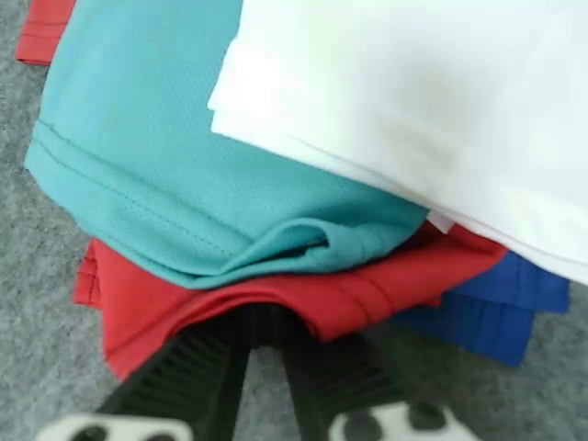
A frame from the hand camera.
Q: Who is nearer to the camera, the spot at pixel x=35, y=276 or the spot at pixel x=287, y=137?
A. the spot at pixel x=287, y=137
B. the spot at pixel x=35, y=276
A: A. the spot at pixel x=287, y=137
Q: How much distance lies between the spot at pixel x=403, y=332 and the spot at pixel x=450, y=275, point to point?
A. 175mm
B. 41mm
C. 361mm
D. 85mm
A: B. 41mm
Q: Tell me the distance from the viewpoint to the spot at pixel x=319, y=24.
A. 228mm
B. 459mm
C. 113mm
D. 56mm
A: C. 113mm
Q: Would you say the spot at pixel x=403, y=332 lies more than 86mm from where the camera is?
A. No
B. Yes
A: B. Yes
